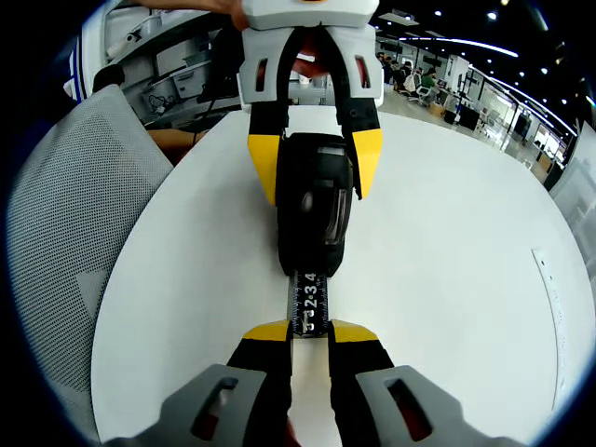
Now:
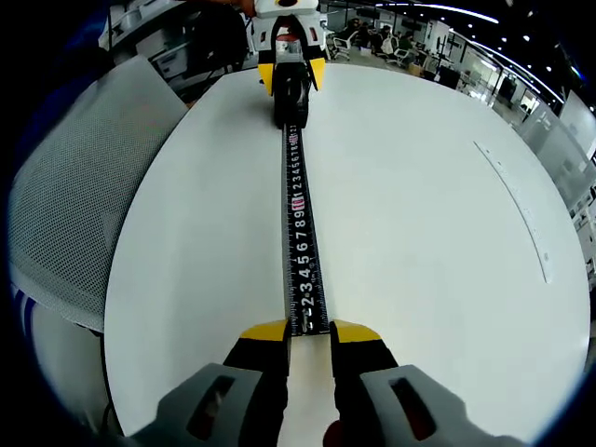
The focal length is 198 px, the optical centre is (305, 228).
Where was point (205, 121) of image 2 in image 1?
[181, 206]
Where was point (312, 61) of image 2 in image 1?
[358, 139]
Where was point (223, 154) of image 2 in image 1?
[192, 306]
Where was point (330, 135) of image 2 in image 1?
[368, 295]
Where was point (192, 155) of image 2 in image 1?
[153, 283]
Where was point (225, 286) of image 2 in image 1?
out of view
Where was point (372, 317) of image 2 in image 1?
out of view
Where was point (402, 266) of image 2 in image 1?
out of view
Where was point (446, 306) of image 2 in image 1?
out of view
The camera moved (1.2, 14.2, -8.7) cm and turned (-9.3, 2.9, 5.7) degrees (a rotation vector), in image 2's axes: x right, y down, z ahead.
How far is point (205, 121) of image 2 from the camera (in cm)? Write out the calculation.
Match in image 1: (181, 206)
Lens distortion: too large to triangulate
Depth by eye ≈ 27.3 cm
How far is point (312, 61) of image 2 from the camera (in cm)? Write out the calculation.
Match in image 1: (358, 139)
Lens distortion: too large to triangulate
Depth by eye ≈ 19.3 cm
